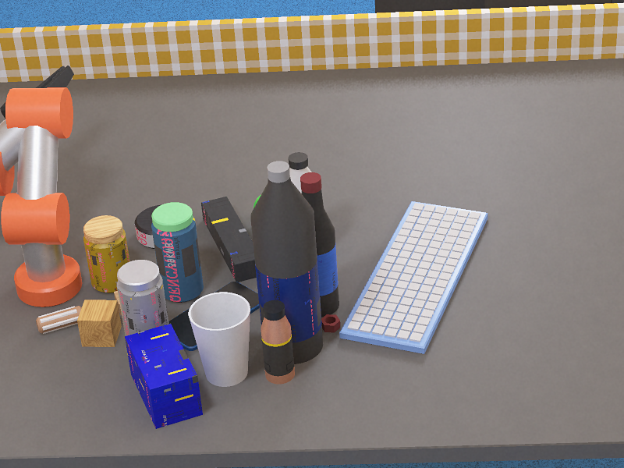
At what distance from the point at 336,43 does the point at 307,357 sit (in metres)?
0.87

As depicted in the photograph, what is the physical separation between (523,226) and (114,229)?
0.66m

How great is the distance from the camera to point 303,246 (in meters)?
2.03

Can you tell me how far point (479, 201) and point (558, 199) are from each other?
5.11 inches

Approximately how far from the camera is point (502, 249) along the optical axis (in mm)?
2341

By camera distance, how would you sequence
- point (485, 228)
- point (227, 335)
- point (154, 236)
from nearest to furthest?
point (227, 335), point (154, 236), point (485, 228)

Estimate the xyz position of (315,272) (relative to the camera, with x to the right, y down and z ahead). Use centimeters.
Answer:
(0.5, 5.4, 208.0)

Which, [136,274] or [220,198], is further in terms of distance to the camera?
[220,198]

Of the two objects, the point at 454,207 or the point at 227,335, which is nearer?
the point at 227,335

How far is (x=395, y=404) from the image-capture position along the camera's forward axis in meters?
2.06

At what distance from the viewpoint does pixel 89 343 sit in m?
2.20

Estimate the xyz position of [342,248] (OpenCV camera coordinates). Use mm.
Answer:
(48, 23, 2368)

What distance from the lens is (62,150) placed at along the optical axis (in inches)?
105.00

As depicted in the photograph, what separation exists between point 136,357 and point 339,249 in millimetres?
447

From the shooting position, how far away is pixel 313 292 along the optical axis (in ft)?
6.85

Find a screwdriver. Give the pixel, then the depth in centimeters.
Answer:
(58, 320), 222.4 centimeters

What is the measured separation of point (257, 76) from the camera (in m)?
2.85

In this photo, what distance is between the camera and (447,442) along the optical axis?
198.8 cm

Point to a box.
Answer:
(164,376)
